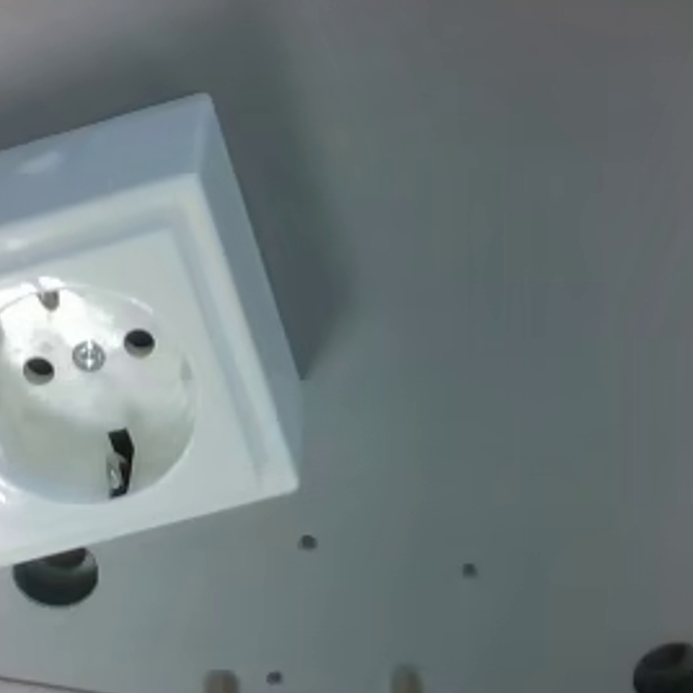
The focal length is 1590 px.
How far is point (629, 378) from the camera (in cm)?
32.0
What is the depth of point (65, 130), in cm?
29.6
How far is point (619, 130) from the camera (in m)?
0.296
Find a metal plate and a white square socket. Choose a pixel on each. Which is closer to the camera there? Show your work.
Metal plate: at (671, 166), depth ≈ 29.9 cm
White square socket: at (65, 293), depth ≈ 26.9 cm
Comparison: 26.9 < 29.9
Answer: white square socket
